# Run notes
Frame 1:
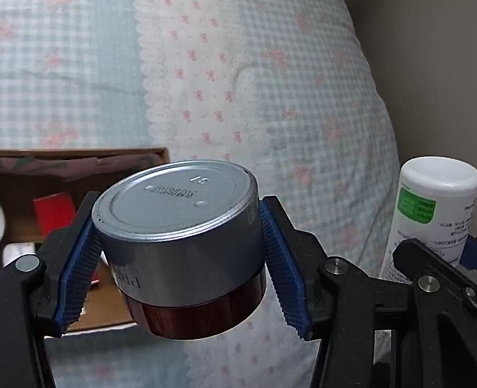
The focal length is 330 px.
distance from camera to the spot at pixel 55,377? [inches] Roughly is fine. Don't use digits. Twelve inches.
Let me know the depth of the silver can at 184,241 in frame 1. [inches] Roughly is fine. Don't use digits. Three inches.
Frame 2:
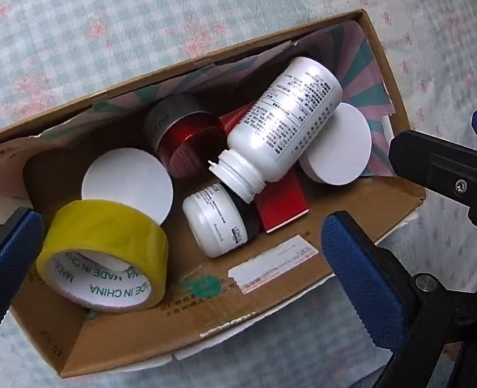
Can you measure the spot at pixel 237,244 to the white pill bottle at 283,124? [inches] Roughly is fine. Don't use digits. Four inches.
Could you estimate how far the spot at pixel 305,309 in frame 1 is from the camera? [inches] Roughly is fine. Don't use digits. Three inches.
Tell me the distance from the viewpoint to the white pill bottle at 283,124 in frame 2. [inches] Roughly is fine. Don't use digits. Eight inches.
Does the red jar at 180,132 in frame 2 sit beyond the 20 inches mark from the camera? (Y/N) N.
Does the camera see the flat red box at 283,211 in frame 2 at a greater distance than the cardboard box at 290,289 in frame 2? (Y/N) Y.
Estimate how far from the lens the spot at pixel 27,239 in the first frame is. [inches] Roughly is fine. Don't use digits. Thirteen inches.
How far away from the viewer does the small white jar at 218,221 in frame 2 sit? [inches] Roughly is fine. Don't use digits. Ten inches.
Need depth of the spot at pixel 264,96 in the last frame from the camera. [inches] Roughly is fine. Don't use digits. Nine inches.
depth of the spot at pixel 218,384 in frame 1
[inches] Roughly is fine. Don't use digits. Seventeen inches.
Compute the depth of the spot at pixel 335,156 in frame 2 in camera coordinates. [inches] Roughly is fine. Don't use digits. Ten inches.
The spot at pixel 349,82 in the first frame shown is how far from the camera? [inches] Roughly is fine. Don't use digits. Twenty-four inches.
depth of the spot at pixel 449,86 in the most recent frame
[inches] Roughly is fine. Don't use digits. Fourteen inches.
